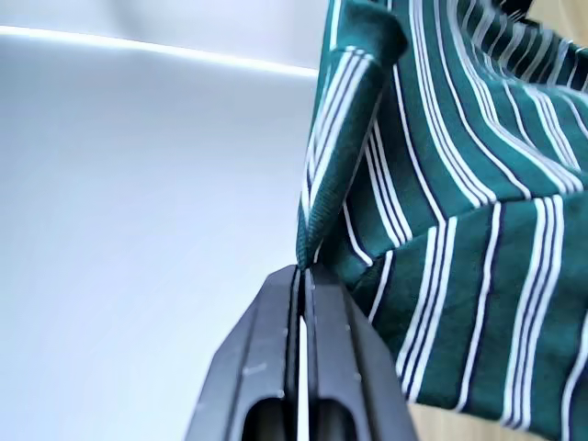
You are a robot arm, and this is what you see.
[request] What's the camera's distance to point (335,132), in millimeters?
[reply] Roughly 89 mm from the viewpoint.
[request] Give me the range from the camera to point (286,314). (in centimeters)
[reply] That's 6.8 cm.
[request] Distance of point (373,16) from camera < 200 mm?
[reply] yep
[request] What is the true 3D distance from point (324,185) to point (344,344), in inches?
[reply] I get 1.9 in.
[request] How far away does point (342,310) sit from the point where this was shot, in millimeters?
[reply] The camera is 68 mm from point (342,310).
